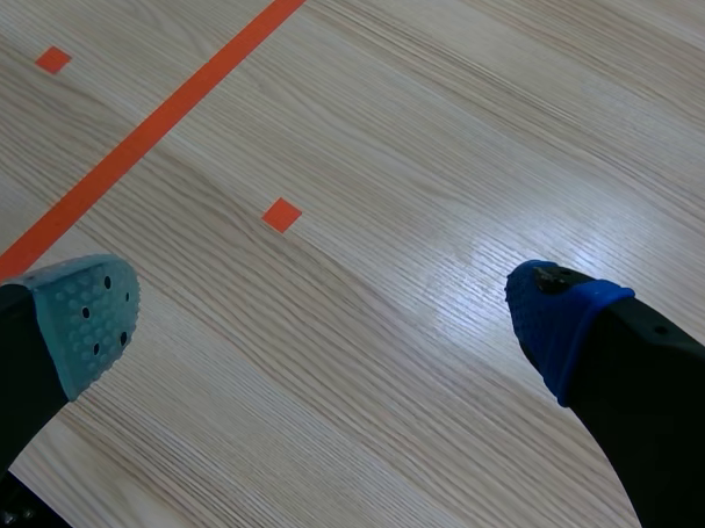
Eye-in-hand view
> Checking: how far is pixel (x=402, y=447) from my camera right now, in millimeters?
~260mm
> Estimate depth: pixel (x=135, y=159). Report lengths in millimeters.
~317mm
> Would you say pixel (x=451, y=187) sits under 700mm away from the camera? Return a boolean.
true
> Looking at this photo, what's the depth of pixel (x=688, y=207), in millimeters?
~318mm
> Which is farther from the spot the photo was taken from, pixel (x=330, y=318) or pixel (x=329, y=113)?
pixel (x=329, y=113)
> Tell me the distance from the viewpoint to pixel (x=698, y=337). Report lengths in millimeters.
~284mm
